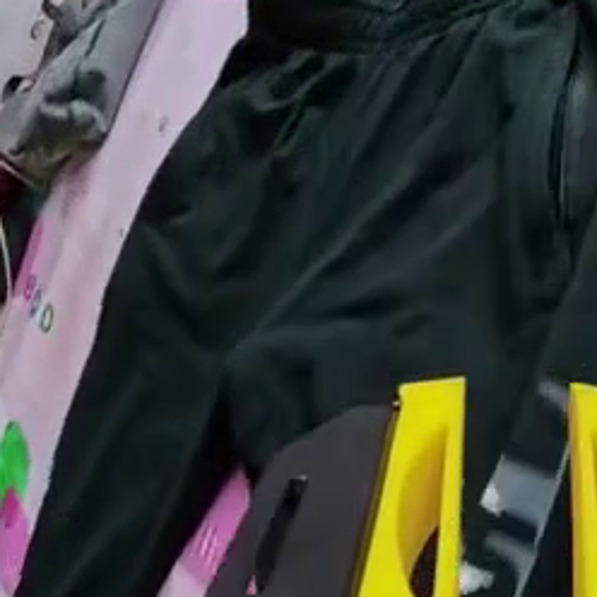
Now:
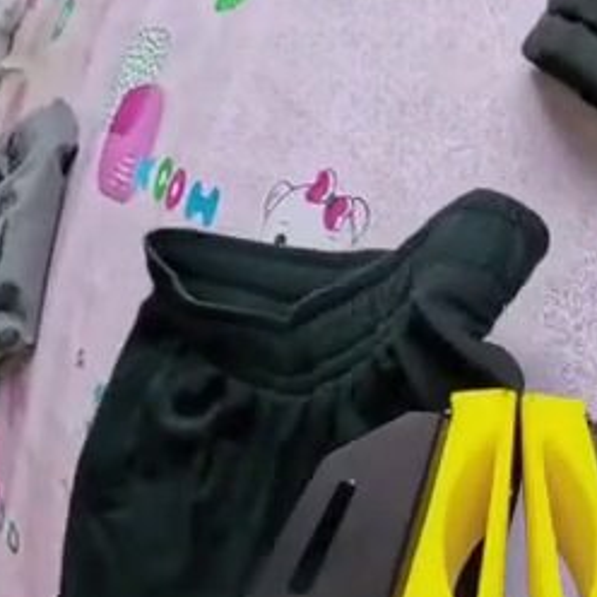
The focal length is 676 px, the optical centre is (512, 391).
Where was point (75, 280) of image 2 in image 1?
[165, 66]
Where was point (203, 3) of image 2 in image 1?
out of view
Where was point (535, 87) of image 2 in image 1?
out of view
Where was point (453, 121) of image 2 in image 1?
out of view
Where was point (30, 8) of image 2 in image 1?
out of view
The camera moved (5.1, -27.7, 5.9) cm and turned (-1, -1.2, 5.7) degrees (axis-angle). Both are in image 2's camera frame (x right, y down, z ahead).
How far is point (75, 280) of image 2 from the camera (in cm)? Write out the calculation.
Match in image 1: (165, 66)
Lens distortion: too large to triangulate
Depth ≈ 75.9 cm
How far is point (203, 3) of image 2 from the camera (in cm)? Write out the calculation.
Match in image 1: out of view, so can't triangulate
Depth ≈ 65.1 cm
